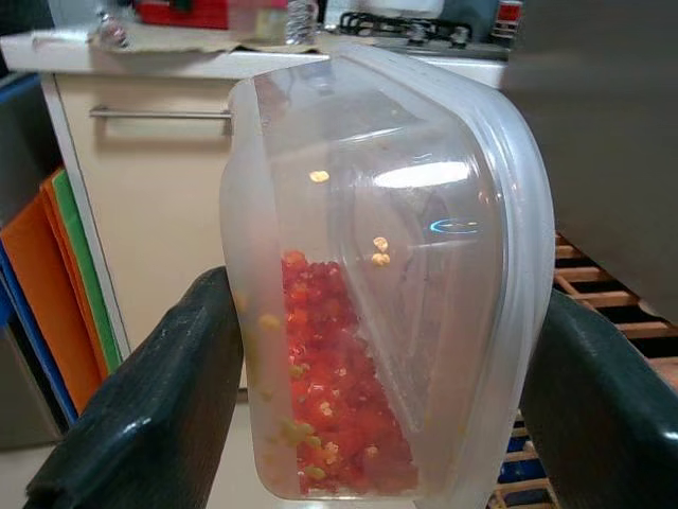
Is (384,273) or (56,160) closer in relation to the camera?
(384,273)

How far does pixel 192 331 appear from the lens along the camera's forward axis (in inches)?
2.75

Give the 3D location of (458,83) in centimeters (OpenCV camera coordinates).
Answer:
(2.5, -3.8, 9.5)

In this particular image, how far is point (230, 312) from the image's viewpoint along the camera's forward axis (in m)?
0.083

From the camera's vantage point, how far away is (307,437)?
0.097 metres

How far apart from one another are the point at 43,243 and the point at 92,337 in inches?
8.98

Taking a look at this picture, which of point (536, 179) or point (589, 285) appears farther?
point (589, 285)

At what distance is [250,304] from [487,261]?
4.4 cm

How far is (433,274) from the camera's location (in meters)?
0.078

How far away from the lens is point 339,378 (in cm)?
9.1

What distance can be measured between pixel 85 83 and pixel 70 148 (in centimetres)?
10.8

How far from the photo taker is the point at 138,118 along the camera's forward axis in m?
0.647

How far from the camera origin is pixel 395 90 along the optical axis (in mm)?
104

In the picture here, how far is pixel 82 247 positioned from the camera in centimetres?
74.4

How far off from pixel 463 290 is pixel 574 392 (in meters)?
0.024

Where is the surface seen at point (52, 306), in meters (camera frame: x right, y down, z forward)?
(-0.487, 0.090, 0.716)

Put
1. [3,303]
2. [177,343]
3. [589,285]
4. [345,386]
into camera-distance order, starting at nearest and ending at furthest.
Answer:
[177,343] < [345,386] < [589,285] < [3,303]

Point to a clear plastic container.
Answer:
(371, 298)
